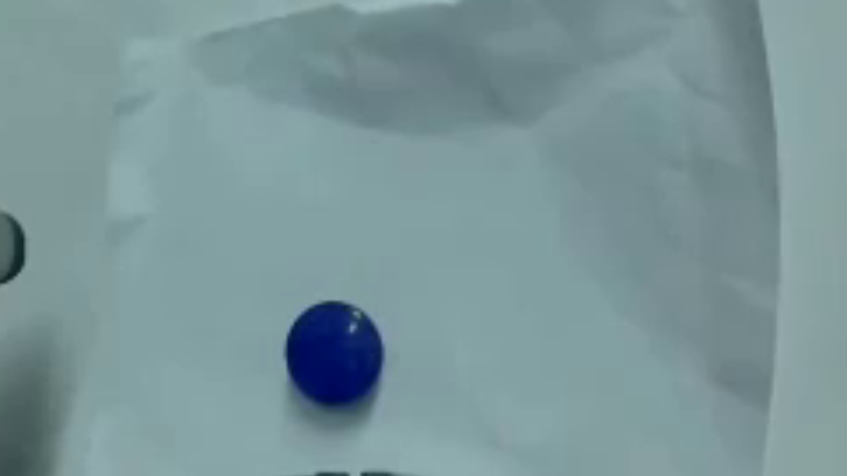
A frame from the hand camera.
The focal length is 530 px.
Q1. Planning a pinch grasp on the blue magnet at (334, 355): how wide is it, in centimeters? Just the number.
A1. 2.7

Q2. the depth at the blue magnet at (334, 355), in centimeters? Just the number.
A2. 14.0

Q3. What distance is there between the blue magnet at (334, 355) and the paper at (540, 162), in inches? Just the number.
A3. 3.0

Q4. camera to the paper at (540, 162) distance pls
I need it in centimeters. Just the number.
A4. 14.1

